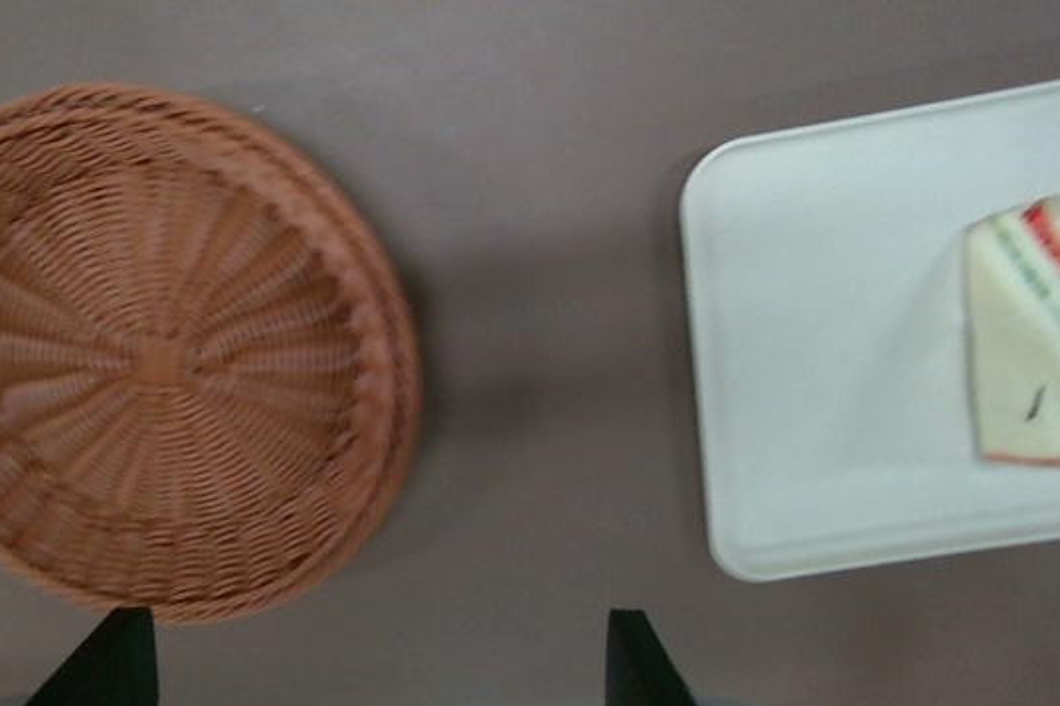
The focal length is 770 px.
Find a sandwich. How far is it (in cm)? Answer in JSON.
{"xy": [1029, 333], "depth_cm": 41.3}
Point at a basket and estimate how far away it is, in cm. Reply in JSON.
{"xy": [135, 345], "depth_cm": 43.3}
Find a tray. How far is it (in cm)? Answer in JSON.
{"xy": [795, 366], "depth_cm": 44.1}
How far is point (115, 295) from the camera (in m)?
0.42
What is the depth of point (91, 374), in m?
0.44
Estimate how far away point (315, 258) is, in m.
0.41
